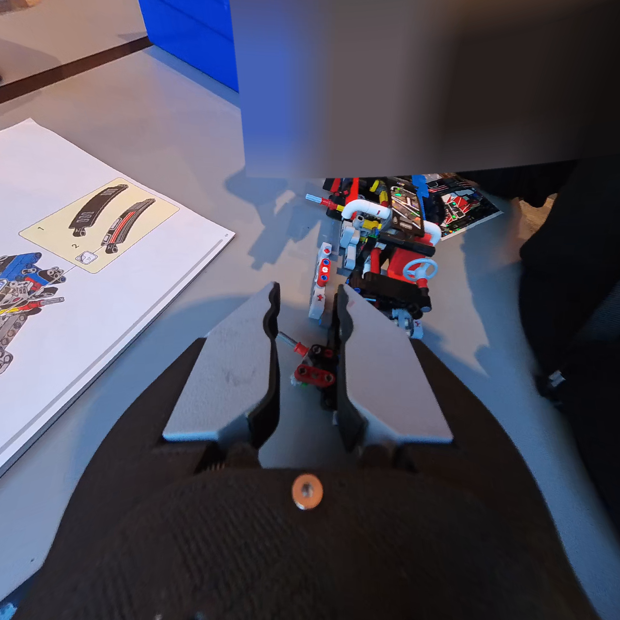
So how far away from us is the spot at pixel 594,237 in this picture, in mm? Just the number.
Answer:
222
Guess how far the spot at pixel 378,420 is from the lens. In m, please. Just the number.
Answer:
0.066
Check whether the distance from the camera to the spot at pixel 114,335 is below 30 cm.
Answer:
yes
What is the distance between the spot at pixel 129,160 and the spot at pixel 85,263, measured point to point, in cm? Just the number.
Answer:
12.0
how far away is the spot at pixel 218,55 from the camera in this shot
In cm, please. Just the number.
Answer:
32.4
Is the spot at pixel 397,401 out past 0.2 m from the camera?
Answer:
no
